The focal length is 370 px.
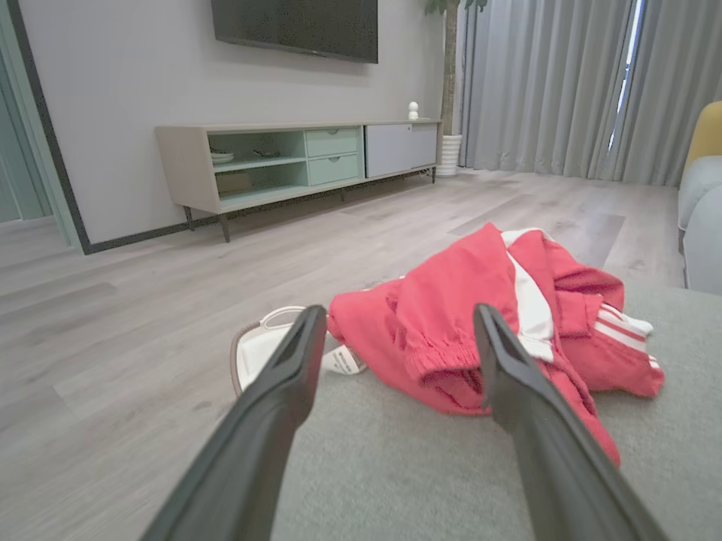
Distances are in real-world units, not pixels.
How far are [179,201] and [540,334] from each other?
1958 millimetres

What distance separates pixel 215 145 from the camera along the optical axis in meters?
1.93

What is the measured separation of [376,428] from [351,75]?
9.089 ft

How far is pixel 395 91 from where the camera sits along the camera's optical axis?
2.97 m

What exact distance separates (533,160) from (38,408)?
382.5 cm

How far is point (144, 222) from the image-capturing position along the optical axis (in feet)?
6.05

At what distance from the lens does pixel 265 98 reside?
7.089 ft

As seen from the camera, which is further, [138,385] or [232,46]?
[232,46]

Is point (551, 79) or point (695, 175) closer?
point (695, 175)

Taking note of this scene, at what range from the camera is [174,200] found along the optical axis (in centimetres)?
189.1

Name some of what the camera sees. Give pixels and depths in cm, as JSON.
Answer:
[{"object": "elastic cuff", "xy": [443, 361], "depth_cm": 21.3}]

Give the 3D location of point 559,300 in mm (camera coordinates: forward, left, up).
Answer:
(261, -149, -23)

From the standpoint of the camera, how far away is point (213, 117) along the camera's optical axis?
1.97 metres

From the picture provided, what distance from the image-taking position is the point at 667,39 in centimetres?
258.6

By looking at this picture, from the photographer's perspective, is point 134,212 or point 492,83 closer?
point 134,212

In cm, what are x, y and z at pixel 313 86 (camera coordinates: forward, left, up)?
(238.2, 29.4, 115.9)

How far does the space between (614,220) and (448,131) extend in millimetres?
1808

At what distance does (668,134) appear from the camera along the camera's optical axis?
2746 millimetres
